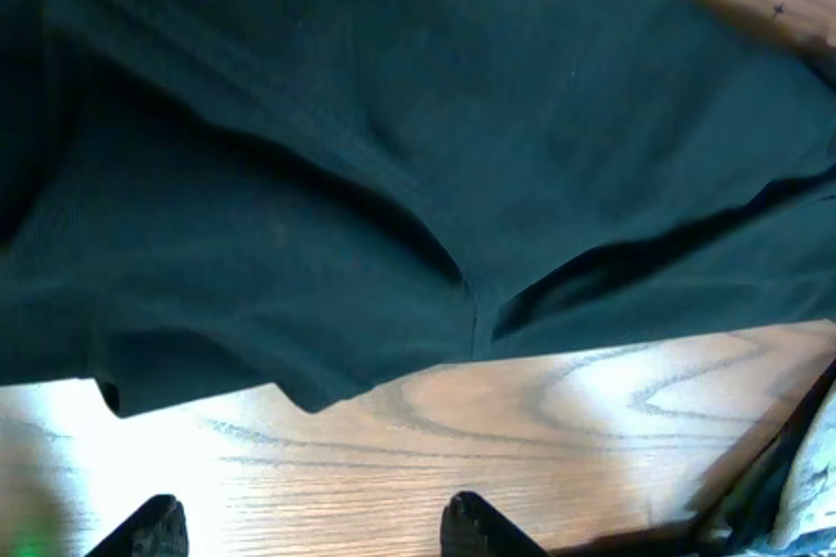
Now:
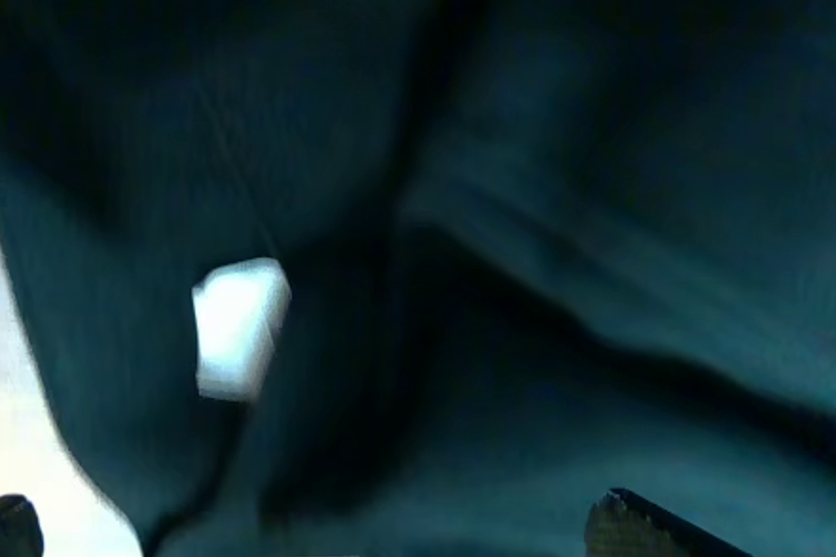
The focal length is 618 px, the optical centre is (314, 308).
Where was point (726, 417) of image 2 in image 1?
[321, 205]
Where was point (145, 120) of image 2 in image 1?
out of view
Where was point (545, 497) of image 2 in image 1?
[200, 274]
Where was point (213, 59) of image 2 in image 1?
out of view
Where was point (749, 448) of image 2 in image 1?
[340, 228]
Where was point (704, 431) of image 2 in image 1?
[306, 214]
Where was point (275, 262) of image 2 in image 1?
out of view
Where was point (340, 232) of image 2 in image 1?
[11, 53]
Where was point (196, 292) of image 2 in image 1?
out of view
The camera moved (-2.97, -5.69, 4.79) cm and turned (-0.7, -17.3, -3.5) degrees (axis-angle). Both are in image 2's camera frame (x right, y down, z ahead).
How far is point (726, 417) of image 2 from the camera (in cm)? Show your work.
In image 1: (321, 205)
Lens distortion: small
With the camera's turn undone = (321, 205) rotated by (0.7, 17.3, 3.5) degrees = (521, 198)
Parallax in y = 198 − 417 = -219 px
Pixels from centre = 198 − 308 = -110 px
Depth = (focal length × move down − pixels from centre × move ahead) ÷ parallax = (618 × (-5.69) − (-110) × 4.79) ÷ (-219) = (-3516.42 − (-526.9)) ÷ (-219) = -2989.52 ÷ (-219) = 13.7 cm
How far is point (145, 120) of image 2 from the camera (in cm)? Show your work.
In image 1: out of view, so can't triangulate
Estimated depth ≈ 11.6 cm
